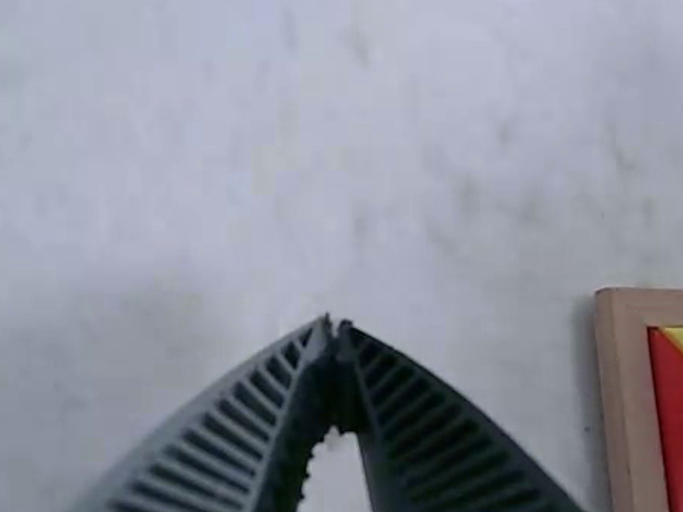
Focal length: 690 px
The surface at x=638, y=196 and the surface at x=271, y=221: distance, in cm? Tell me briefly.
Best guess: 9.1 centimeters.
Calculate the distance from the surface at x=376, y=69 to the surface at x=674, y=53. (in cm) Tell me briefly.
About 8.2 centimeters apart.
How far off is the surface at x=376, y=69 from whoever took this picture, in cm? Tell me briefly.
Roughly 16.6 centimeters.
What is the distance between the camera and the surface at x=277, y=189, in cm? Tell me briefly.
It's about 15.6 centimeters away.
Work out whether the surface at x=271, y=221 or the surface at x=365, y=374 is the more distant one. Tell me briefly.
The surface at x=271, y=221 is farther.
So how far away from us is the surface at x=295, y=207 in this picture, in cm? Tell me briefly.
15.6 centimeters or so.
